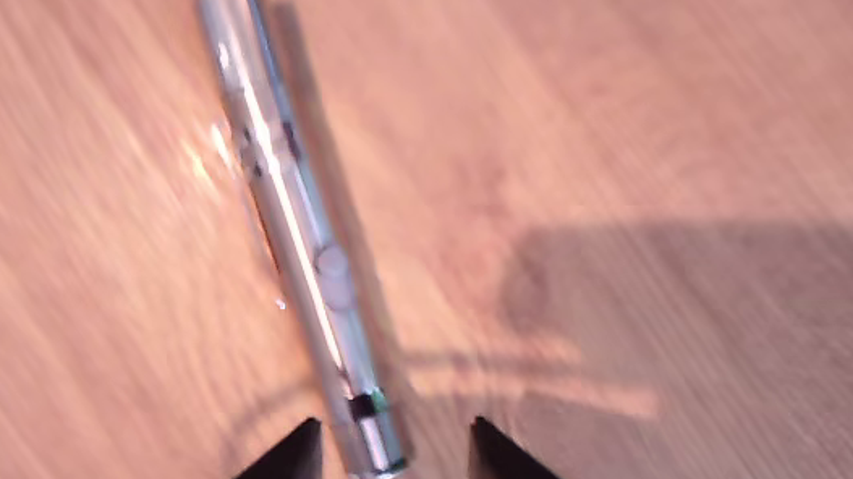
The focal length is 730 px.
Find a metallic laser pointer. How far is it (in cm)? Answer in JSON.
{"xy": [311, 259], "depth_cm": 16.2}
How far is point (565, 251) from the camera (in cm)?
16.8
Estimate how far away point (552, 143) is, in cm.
16.6
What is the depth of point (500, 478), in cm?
10.5
